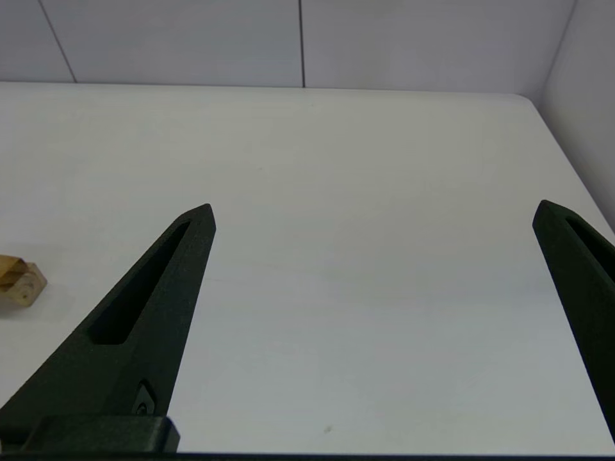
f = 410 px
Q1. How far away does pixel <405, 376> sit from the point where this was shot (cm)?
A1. about 31.6 cm

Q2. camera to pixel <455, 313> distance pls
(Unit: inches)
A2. about 14.0 in

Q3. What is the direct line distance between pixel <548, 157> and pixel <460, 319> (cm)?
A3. about 31.4 cm

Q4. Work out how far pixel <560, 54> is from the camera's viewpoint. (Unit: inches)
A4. about 23.8 in

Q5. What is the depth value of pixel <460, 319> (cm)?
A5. about 35.2 cm

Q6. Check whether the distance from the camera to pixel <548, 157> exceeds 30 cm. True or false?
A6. true

